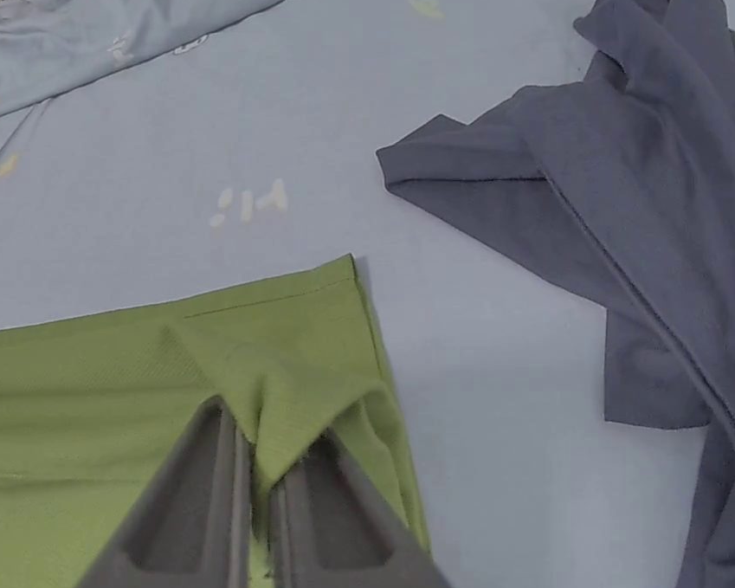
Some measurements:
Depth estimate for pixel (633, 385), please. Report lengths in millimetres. 178 millimetres or so.
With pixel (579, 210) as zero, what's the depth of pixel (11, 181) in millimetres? Pixel (11, 181) sits 148 millimetres further back.
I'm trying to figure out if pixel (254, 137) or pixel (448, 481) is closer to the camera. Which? Closer: pixel (448, 481)
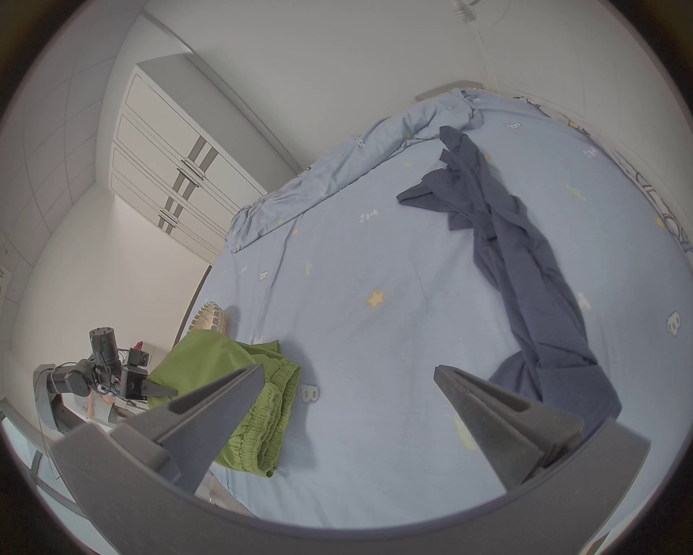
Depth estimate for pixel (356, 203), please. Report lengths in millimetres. 531 millimetres or so.
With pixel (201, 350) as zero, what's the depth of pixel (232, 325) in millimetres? Pixel (232, 325) sits 285 millimetres further back.
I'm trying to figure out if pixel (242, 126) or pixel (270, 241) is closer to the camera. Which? Closer: pixel (270, 241)
